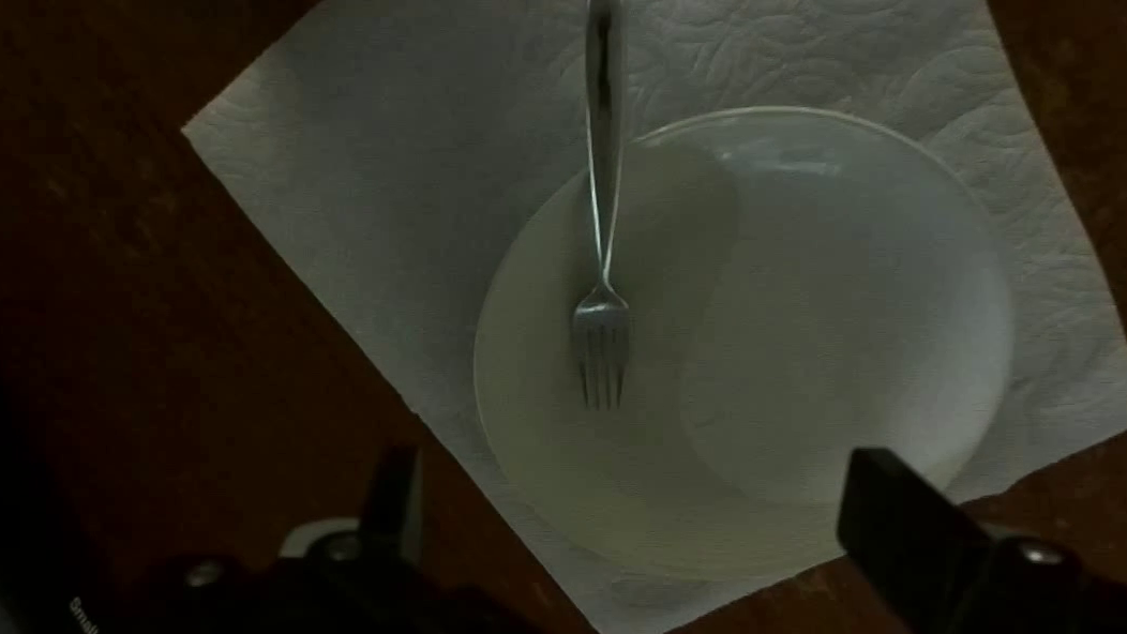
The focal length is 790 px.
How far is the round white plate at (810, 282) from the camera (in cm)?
31.7
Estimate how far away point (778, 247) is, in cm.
32.3
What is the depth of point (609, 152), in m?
0.292
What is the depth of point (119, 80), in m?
0.324
